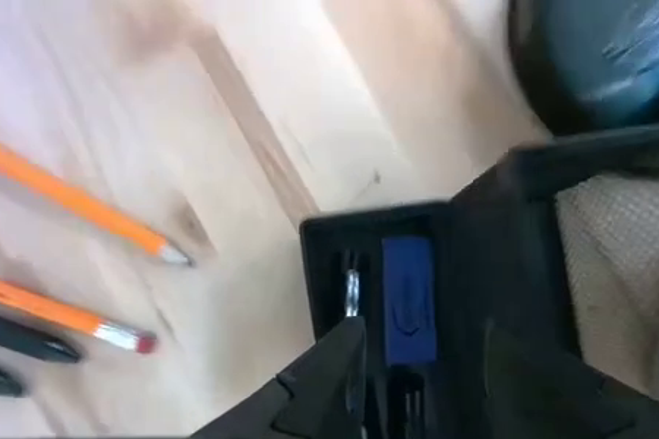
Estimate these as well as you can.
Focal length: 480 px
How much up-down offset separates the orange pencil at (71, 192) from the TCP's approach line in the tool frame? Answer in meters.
Offset is 0.016 meters up.
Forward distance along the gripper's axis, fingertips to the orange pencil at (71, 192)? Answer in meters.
About 0.087 meters, forward only.
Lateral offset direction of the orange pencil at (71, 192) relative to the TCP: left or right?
I'd say left.
